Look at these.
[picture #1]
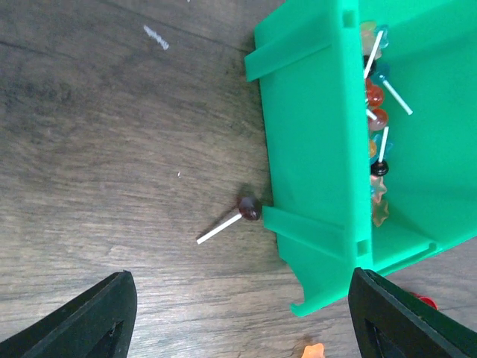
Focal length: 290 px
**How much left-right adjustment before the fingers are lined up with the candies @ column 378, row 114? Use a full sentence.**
The side-to-side move that centers the gripper on the candies @ column 378, row 114 is 9.6 cm to the right.

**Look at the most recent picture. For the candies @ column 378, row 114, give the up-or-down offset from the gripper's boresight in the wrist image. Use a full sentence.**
To bring the jaws onto the candies @ column 378, row 114 vertically in the wrist view, the gripper should travel 2.8 cm up.

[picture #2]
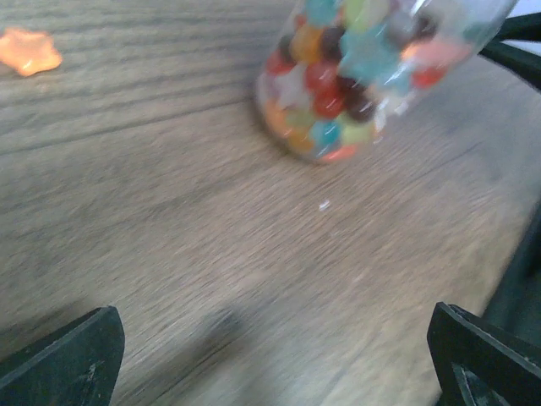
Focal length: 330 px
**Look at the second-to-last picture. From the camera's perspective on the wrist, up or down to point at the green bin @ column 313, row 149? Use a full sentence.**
To face the green bin @ column 313, row 149 head-on, the arm should shift in its camera frame up.

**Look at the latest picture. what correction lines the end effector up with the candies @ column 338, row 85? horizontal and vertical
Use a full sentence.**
In the plane at right angles to the fingers, the tool must move to align with the candies @ column 338, row 85 by 2.6 cm to the right and 5.9 cm up.

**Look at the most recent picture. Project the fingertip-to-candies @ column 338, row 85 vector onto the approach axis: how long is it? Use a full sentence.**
Measured along the approach axis, the fingertips are short of the candies @ column 338, row 85 by 7.5 cm.

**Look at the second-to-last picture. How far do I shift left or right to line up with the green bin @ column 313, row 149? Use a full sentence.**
I need to move sideways to line up with the green bin @ column 313, row 149, and the move is 3.3 cm to the right.

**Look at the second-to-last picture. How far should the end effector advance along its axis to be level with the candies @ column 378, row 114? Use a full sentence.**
Projected onto the approach axis, the distance from the fingertips to the candies @ column 378, row 114 comes to 13.5 cm.

